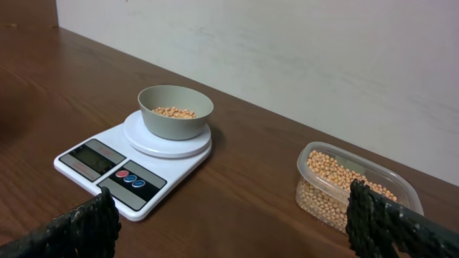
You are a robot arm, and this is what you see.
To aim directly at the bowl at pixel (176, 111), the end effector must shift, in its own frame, down.
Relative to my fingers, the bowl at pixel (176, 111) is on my left.
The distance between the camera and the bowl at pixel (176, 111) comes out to 41.8 cm.
